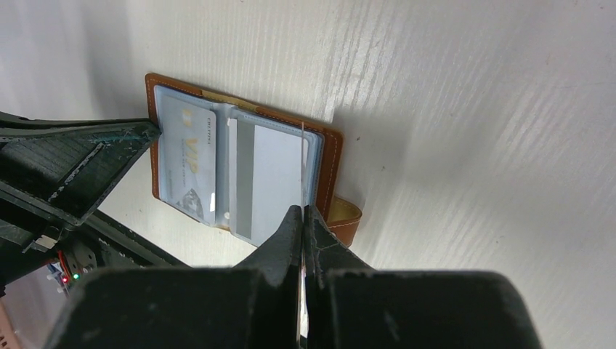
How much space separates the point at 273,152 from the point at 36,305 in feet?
2.135

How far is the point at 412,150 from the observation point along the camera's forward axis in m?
0.159

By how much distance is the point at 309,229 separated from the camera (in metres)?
0.108

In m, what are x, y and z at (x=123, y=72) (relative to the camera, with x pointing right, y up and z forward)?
(-0.141, 0.080, 0.240)

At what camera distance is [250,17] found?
0.575 ft

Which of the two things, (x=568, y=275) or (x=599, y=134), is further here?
(x=568, y=275)

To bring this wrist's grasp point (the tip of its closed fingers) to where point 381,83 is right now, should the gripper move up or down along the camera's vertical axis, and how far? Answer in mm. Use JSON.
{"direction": "up", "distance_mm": 62}

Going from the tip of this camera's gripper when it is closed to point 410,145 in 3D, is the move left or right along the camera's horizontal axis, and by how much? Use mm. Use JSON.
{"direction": "right", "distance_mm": 54}

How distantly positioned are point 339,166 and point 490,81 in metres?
0.084

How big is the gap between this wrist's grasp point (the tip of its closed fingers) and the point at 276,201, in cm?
5.0

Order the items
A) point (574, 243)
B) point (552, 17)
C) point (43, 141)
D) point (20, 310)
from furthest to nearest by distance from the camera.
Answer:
point (20, 310), point (43, 141), point (574, 243), point (552, 17)

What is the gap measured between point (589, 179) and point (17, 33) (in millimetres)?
437

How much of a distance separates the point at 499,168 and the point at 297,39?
0.119m

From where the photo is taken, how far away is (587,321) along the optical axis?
0.149 metres

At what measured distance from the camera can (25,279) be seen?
0.539 metres

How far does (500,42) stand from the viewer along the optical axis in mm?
128

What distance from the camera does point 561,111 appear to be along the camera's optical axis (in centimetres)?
12.6

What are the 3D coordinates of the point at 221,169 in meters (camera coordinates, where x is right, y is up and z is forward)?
(-0.057, 0.005, 0.211)

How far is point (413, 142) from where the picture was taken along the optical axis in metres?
0.158

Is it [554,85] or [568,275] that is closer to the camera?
[554,85]

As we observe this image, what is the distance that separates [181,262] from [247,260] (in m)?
0.242

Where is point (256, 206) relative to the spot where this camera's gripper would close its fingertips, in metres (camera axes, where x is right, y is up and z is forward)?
(-0.030, -0.003, 0.052)

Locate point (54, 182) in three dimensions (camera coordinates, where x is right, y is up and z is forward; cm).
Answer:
(-16.5, -0.4, 20.4)

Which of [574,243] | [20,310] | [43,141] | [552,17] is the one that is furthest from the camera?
[20,310]

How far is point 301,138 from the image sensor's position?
17.6cm

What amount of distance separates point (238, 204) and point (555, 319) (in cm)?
18.5

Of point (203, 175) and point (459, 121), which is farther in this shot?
point (203, 175)
